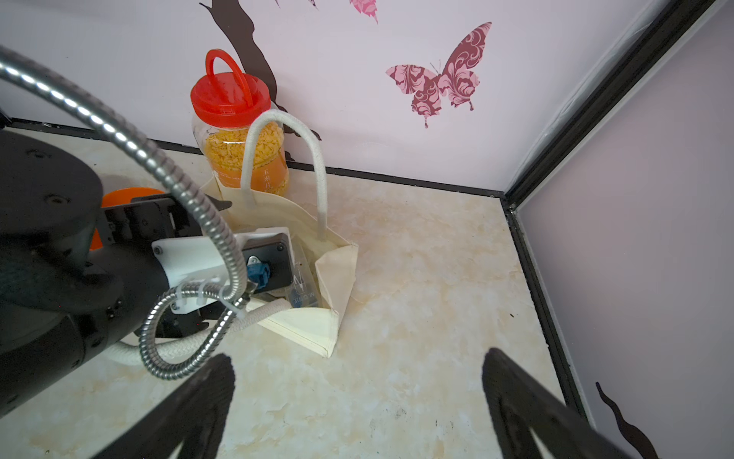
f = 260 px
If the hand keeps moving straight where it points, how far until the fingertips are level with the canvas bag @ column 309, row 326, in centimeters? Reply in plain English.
The approach-axis offset between the TCP and the canvas bag @ column 309, row 326 is 17.9 cm.
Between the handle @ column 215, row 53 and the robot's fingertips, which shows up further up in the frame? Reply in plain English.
The handle @ column 215, row 53 is further up in the frame.
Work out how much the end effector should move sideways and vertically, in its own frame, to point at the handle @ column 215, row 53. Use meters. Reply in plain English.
To line the gripper up with the handle @ column 215, row 53 in its own frame, it should move 0.198 m to the left and 0.122 m up.
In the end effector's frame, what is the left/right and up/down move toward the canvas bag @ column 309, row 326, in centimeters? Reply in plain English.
Aligning the claw with the canvas bag @ column 309, row 326 in the gripper's own frame takes 6.5 cm to the left and 17.4 cm down.
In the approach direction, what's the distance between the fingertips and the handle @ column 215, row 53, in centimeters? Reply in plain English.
The gripper's remaining advance to be level with the handle @ column 215, row 53 is 34.5 cm.
